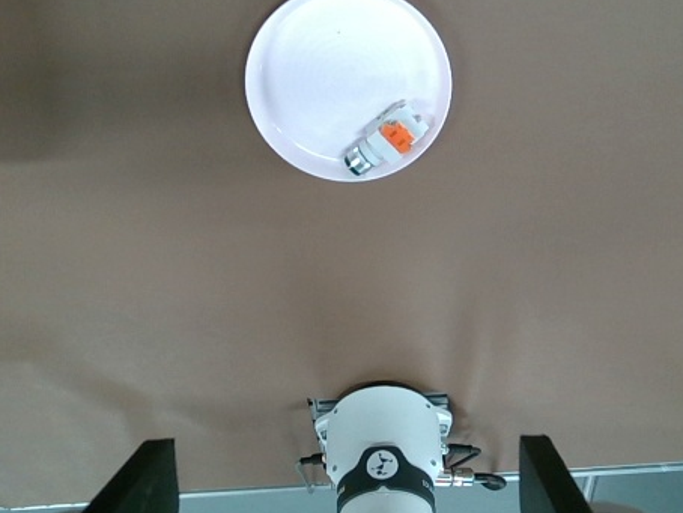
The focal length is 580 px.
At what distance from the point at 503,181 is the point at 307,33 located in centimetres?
24.2

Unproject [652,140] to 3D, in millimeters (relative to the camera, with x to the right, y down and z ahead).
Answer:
(310, -116, 552)

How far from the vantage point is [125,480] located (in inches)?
5.18

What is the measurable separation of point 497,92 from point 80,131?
1.306ft

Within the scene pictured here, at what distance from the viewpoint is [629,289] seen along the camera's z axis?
66.9 cm

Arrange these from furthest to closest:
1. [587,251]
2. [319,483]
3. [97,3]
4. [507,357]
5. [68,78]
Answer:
[319,483]
[507,357]
[587,251]
[68,78]
[97,3]

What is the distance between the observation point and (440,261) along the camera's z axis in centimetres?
65.1

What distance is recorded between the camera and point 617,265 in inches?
25.49

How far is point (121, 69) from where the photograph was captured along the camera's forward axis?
532mm

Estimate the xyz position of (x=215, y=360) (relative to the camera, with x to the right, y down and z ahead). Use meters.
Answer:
(-0.157, 0.131, 0.757)

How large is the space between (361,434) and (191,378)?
9.16 inches

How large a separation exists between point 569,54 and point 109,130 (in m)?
0.436

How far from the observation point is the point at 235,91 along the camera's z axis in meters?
0.540

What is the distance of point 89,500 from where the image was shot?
96.0cm

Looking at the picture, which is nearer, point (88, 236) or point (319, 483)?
point (88, 236)

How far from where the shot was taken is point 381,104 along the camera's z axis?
539 mm

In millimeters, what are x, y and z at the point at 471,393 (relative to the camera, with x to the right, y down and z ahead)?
(178, 185, 786)

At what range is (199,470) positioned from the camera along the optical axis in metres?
0.906

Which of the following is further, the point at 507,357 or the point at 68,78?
the point at 507,357

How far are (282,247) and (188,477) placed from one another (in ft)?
1.550

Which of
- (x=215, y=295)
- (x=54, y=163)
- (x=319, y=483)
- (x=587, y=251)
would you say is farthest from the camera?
(x=319, y=483)

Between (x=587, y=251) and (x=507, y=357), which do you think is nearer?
(x=587, y=251)

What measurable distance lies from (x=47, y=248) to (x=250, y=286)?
22.1 centimetres
